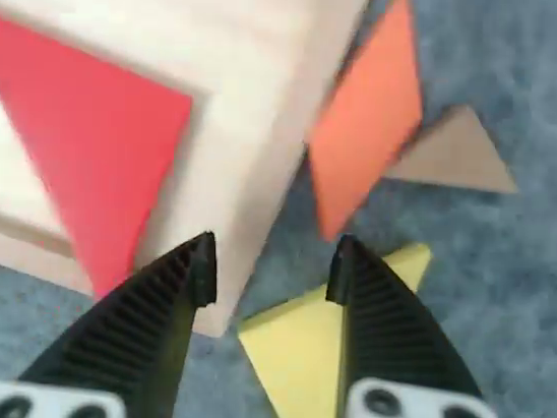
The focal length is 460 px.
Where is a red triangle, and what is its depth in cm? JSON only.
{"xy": [100, 129], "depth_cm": 13.3}
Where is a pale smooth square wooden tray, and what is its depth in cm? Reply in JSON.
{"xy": [240, 18], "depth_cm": 13.6}
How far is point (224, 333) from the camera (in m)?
0.16
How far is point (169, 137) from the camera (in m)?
0.14
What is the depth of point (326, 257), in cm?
15.5
